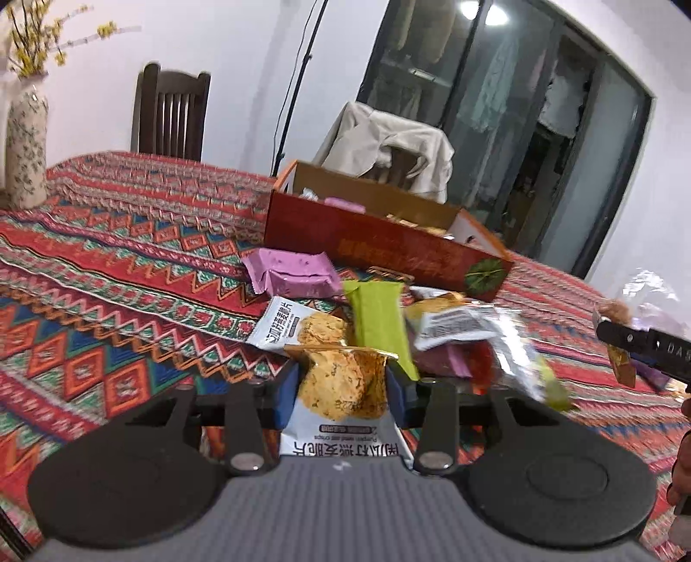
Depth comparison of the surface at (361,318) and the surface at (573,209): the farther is the surface at (573,209).
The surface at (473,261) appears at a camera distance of 39.4 centimeters.
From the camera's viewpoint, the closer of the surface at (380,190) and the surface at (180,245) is the surface at (180,245).
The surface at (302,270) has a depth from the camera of 31.0 centimeters.
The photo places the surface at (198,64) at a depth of 84.6 centimeters.
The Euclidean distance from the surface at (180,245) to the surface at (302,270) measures 14.5 centimeters.
